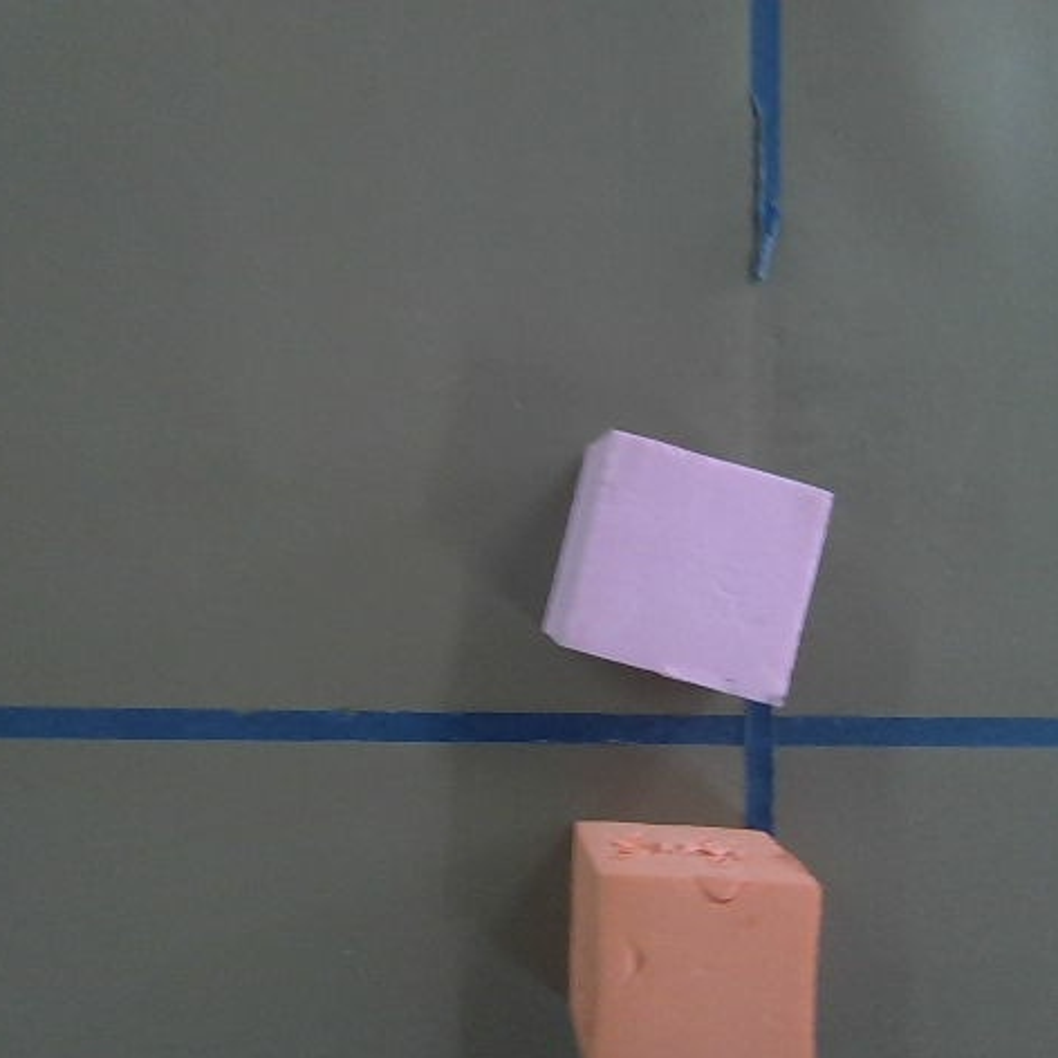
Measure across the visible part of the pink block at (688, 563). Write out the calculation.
True size ≈ 5.9 cm
Opposite edges: (659, 671), (717, 459)
Apparent size = √((717 − 659)² + (671 − 459)²) = 220 px
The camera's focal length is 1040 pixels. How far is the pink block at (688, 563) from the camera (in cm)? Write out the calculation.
Distance from the camera = focal length × true size / apparent size = 1040 × 5.9 / 220 = 27.9 cm
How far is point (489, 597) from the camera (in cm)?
33.3
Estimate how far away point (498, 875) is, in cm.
33.2
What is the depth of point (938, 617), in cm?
34.6
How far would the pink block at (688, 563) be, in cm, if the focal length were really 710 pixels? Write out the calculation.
Distance from the camera = focal length × true size / apparent size = 710 × 5.9 / 220 = 19.0 cm
